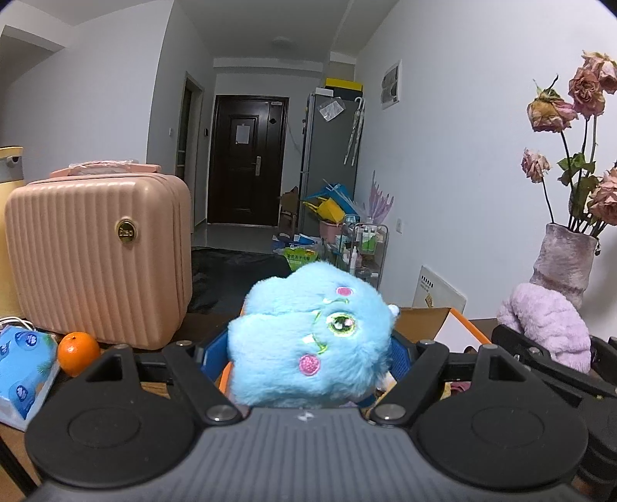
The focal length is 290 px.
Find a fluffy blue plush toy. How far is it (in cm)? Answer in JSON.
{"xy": [309, 342], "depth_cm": 11.5}
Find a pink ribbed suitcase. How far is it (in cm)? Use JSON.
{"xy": [99, 248], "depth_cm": 28.5}
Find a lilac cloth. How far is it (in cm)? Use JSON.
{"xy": [540, 312], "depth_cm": 13.3}
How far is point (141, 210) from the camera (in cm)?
28.1
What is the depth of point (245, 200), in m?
4.598
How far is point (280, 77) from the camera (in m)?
3.952
